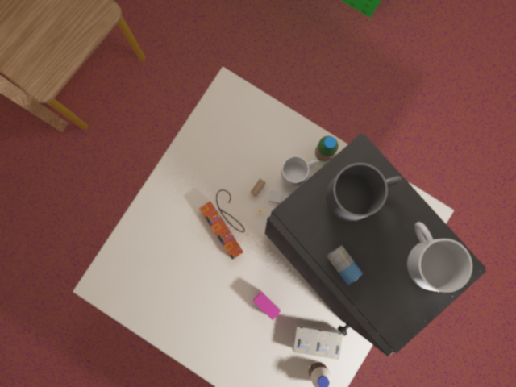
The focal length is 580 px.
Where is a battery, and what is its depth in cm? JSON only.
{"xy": [344, 264], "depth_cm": 98.8}
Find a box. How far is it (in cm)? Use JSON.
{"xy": [221, 230], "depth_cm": 160.0}
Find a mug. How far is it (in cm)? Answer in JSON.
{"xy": [358, 192], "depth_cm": 103.1}
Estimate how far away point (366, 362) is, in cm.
232.2
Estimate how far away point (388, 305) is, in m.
1.012
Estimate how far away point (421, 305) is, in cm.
101.2
